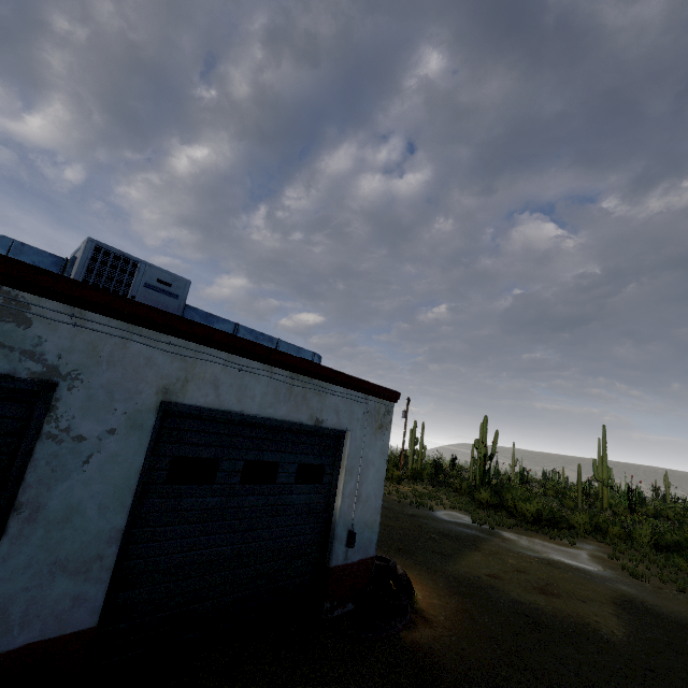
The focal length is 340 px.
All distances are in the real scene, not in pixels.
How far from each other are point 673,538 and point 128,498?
95.6ft

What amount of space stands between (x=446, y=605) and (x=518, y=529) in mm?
16030

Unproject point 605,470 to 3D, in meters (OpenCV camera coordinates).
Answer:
(29.84, 14.40, 39.22)

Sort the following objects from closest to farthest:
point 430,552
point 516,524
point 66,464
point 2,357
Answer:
point 2,357 → point 66,464 → point 430,552 → point 516,524

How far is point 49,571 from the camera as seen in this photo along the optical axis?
3.36 m

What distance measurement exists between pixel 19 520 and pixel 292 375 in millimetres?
3506

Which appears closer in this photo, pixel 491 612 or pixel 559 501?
pixel 491 612

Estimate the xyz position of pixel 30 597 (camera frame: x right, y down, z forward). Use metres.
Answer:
(-2.96, 2.39, 3.25)

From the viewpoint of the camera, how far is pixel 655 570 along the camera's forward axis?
52.4ft

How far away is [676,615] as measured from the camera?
32.7ft

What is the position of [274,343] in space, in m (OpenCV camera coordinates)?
(-1.41, -0.01, 6.98)

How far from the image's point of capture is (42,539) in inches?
131

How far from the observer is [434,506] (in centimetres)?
2339

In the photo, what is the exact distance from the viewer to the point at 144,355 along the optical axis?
4066 millimetres

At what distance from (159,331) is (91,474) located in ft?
5.49

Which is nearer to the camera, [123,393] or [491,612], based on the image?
[123,393]

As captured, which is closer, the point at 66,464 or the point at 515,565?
the point at 66,464

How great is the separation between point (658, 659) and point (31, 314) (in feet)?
40.4

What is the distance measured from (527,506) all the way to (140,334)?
78.4 ft

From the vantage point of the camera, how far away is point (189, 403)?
175 inches

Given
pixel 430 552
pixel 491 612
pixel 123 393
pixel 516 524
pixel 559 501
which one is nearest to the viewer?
pixel 123 393

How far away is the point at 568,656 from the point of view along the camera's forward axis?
6.57 meters

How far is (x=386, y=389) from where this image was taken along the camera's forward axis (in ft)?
24.7
